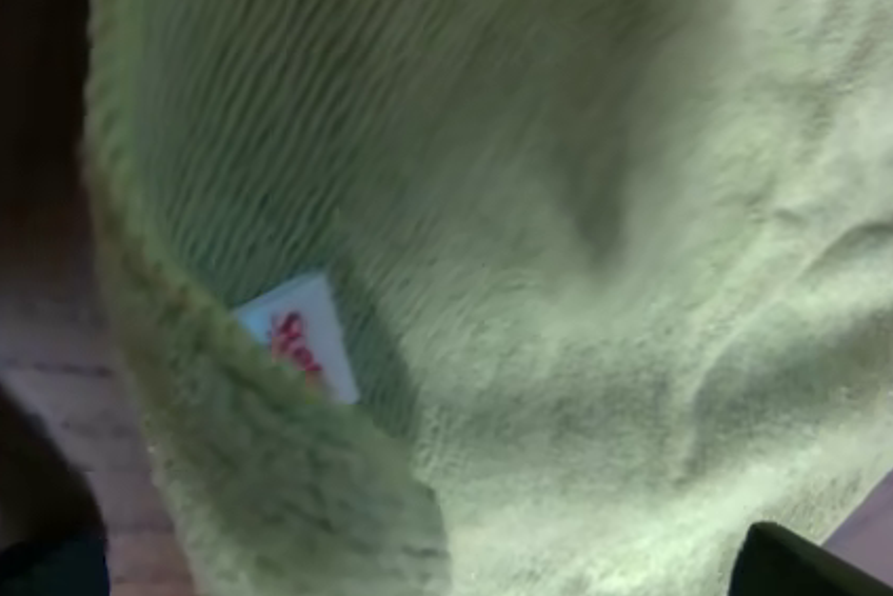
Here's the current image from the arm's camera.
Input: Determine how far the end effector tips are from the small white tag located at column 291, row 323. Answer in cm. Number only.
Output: 3.6
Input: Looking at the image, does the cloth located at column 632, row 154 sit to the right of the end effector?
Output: yes
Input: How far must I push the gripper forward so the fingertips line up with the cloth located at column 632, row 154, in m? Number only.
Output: 0.051
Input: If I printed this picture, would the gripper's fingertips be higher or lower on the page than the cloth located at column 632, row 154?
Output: lower
